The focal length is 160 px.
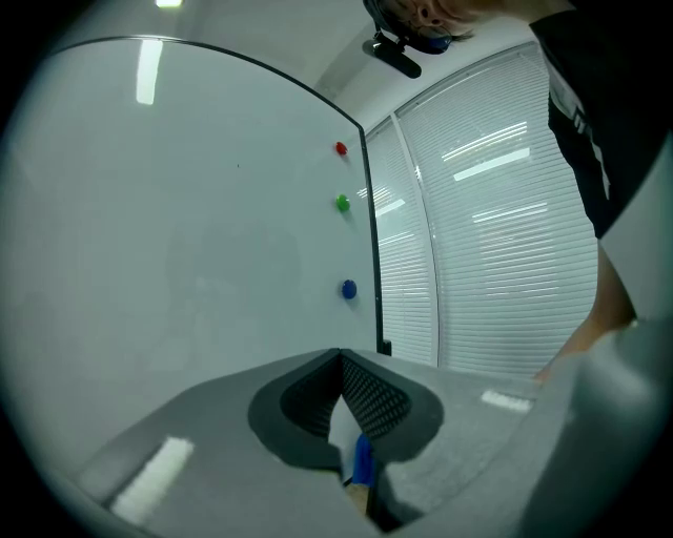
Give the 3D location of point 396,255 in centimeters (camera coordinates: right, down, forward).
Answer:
(31.4, -6.7, 80.5)

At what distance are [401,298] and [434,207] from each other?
0.478 meters

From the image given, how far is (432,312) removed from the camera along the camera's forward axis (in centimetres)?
63.7

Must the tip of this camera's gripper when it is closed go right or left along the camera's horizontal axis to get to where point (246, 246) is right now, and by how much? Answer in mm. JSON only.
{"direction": "left", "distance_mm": 101}

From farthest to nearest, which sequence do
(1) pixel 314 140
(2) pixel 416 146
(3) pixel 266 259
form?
(2) pixel 416 146
(1) pixel 314 140
(3) pixel 266 259

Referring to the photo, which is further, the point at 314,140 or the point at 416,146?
the point at 416,146

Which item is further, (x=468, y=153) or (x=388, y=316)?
(x=388, y=316)

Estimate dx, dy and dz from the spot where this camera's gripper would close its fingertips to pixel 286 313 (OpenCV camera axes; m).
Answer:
(-0.064, -0.003, 0.058)

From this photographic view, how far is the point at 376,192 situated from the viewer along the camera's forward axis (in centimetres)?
90.6

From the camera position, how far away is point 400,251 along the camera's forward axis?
0.790m

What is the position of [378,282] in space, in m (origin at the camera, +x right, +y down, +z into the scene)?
(0.077, 0.026, 0.292)

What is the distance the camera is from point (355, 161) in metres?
0.303

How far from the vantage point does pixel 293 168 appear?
0.651ft

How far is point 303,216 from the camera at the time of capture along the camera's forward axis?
0.658ft

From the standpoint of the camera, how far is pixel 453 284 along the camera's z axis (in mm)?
581

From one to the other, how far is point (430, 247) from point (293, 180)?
25.73 inches

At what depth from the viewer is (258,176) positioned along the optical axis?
0.164 m

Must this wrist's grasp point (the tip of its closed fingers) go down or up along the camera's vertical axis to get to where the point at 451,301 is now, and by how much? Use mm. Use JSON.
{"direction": "down", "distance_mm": 86}

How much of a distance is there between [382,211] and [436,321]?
64.7 cm

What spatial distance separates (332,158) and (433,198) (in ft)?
2.009

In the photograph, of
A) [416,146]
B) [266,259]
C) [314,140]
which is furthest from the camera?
[416,146]

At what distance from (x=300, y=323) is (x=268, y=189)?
164 millimetres

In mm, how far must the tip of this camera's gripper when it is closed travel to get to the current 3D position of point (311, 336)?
89

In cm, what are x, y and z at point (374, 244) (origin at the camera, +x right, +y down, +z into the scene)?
(7.3, -4.7, 30.3)

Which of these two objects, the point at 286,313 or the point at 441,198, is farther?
the point at 441,198

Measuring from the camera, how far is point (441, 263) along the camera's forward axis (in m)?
0.625

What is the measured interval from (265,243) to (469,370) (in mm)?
849
